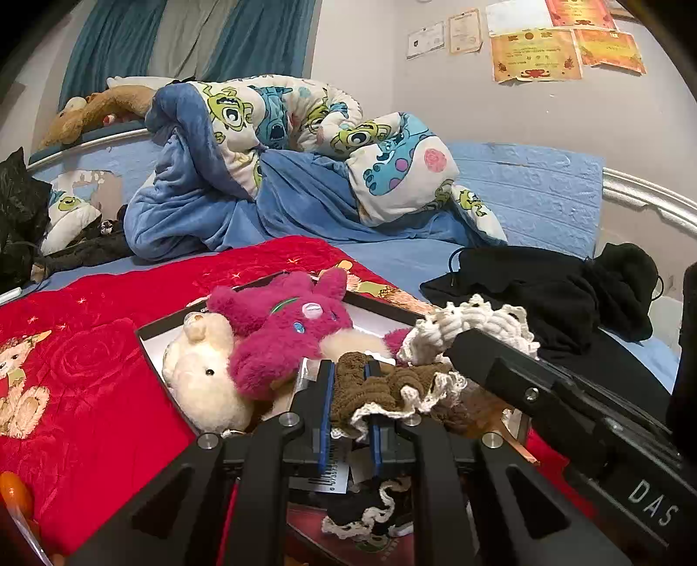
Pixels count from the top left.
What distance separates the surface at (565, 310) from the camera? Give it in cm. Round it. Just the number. 26
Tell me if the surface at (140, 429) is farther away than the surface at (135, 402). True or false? false
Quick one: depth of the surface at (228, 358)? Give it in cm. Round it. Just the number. 16
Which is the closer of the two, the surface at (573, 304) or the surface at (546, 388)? surface at (546, 388)
